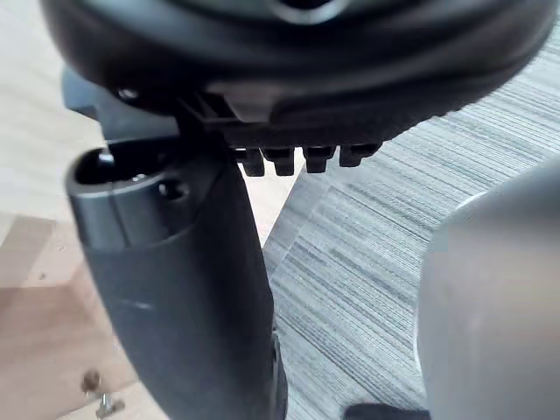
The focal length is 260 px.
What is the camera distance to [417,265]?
547 mm

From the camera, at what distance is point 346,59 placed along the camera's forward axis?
0.05m

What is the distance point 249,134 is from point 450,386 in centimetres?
12.3

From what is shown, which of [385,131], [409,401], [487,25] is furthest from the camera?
[409,401]

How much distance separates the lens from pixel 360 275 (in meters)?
0.58

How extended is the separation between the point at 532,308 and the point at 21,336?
0.77 m

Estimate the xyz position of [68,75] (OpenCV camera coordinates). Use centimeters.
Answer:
(-4.4, -2.8, 5.3)

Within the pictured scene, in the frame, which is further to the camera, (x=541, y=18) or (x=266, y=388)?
(x=266, y=388)

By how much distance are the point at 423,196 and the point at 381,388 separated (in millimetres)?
401

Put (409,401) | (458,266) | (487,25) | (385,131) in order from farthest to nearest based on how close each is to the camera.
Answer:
(409,401) > (458,266) > (385,131) > (487,25)

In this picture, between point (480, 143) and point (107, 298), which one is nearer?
point (107, 298)

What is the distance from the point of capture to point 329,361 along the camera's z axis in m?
0.57

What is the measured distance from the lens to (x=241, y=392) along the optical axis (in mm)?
72

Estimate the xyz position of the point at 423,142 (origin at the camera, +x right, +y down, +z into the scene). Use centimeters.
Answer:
(30.4, -16.0, 58.8)

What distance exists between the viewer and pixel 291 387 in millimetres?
585

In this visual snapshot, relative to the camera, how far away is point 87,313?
66.2 cm

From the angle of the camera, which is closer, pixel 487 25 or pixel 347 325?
pixel 487 25

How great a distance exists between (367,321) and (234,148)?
22.60 inches

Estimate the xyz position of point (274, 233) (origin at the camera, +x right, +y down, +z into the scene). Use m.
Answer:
(-0.029, 0.048, 0.661)

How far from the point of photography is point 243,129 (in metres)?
0.07

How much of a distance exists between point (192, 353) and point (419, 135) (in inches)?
25.70

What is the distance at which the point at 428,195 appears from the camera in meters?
0.57
